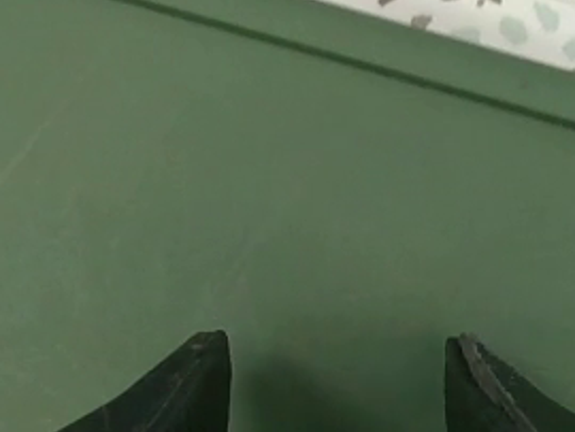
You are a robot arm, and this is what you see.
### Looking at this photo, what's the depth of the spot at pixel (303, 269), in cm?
About 16.1cm.

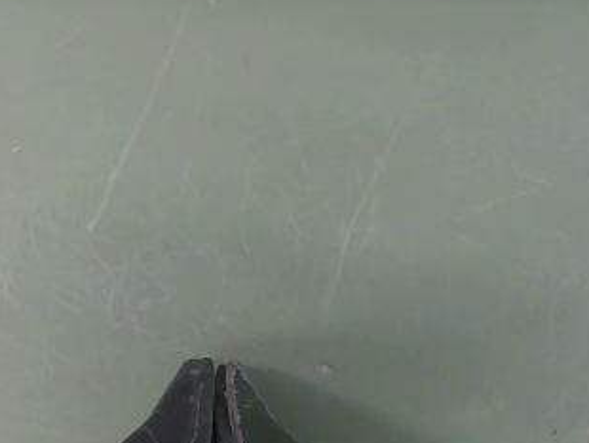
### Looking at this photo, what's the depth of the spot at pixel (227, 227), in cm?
About 15.1cm.

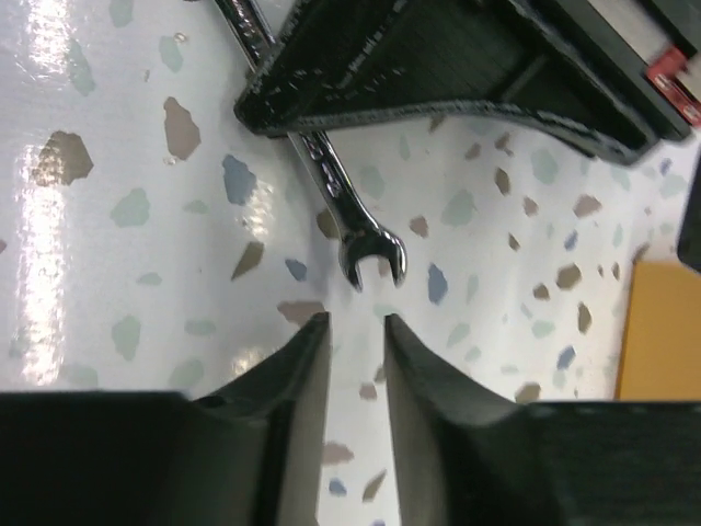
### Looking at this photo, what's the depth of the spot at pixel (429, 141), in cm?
About 19.4cm.

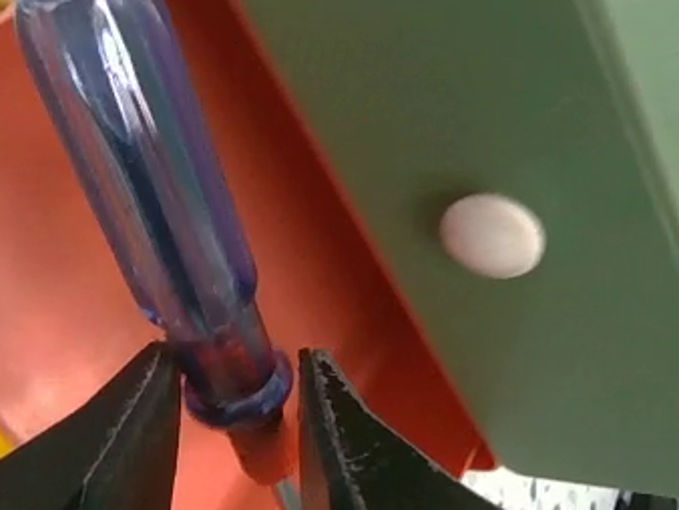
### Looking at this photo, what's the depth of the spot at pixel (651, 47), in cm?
About 16.5cm.

